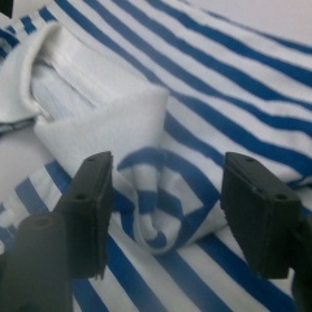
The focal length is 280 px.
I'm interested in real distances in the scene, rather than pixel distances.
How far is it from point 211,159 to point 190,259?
4.8 cm

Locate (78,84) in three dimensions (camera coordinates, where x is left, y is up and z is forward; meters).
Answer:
(0.049, 0.045, 0.177)

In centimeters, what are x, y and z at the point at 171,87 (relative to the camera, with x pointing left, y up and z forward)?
(-0.9, 4.4, 18.2)

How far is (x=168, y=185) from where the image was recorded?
0.419 ft

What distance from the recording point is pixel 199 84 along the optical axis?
180mm

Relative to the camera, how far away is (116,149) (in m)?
0.138

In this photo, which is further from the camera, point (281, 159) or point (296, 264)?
point (281, 159)

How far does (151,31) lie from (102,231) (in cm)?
19.1

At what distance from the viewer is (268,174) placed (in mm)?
82

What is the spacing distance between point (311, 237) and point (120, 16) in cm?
23.6

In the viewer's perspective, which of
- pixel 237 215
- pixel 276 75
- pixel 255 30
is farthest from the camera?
pixel 255 30

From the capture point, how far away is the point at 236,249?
12.2 centimetres

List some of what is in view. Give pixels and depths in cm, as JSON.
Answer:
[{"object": "collar", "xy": [103, 124], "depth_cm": 15.1}]

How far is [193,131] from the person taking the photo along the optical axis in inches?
6.24

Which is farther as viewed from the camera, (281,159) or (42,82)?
(42,82)

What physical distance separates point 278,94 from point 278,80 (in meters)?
0.012

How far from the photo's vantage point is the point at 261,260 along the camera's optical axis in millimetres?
72

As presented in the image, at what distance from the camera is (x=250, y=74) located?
0.179m
